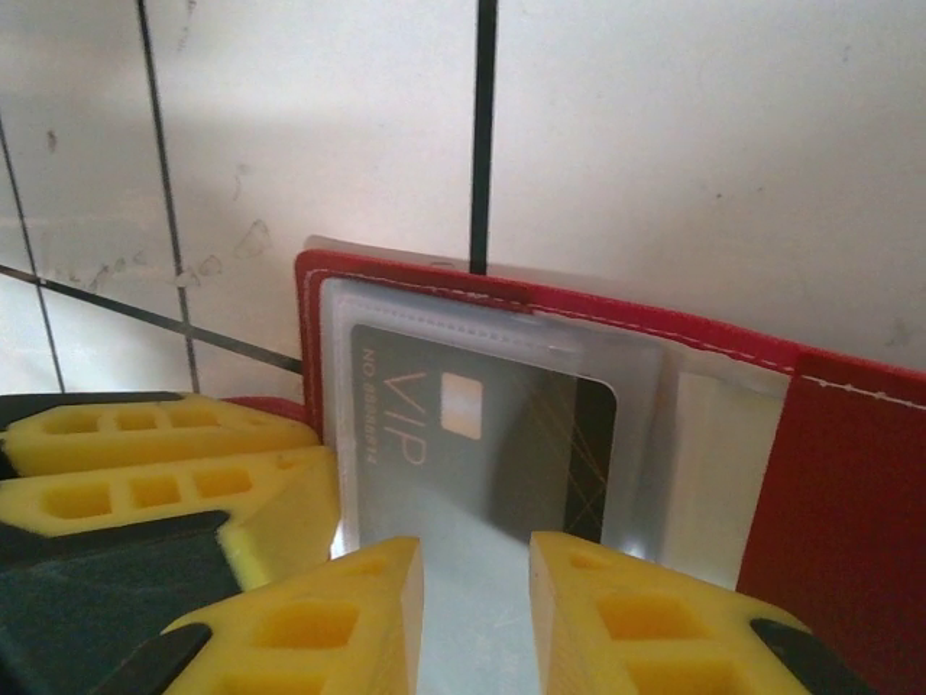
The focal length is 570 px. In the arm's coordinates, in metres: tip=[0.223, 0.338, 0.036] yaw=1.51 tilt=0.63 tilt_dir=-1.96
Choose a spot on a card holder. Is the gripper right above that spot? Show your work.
Card holder: at (789, 498)
Spot straight below the gripper: (506, 536)
Offset right in the image ≈ 0.042 m
Offset up in the image ≈ 0.016 m
Image right, in the arm's axes = (cos(yaw), sin(yaw)) = (cos(1.51), sin(1.51)) = (0.061, 0.998)
Image up, in the arm's axes = (-sin(yaw), cos(yaw)) = (-0.998, 0.061)
Move = offset right * image right + offset up * image up = 0.042 * (0.061, 0.998) + 0.016 * (-0.998, 0.061) = (-0.013, 0.043) m
New position = tip + move = (0.223, 0.338) + (-0.013, 0.043) = (0.210, 0.381) m
Length of the move = sqrt((-0.013)^2 + 0.043^2) = 0.045 m
Lined up (within 0.02 m)? 0.045 >= 0.02, so no
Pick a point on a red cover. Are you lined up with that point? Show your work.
Red cover: at (870, 416)
Spot straight below the gripper: (506, 536)
Offset right in the image ≈ 0.049 m
Offset up in the image ≈ 0.029 m
Image right, in the arm's axes = (cos(yaw), sin(yaw)) = (cos(1.51), sin(1.51)) = (0.061, 0.998)
Image up, in the arm's axes = (-sin(yaw), cos(yaw)) = (-0.998, 0.061)
Move = offset right * image right + offset up * image up = 0.049 * (0.061, 0.998) + 0.029 * (-0.998, 0.061) = (-0.026, 0.051) m
New position = tip + move = (0.223, 0.338) + (-0.026, 0.051) = (0.197, 0.389) m
Length of the move = sqrt((-0.026)^2 + 0.051^2) = 0.057 m
Lined up (within 0.02 m)? 0.057 >= 0.02, so no
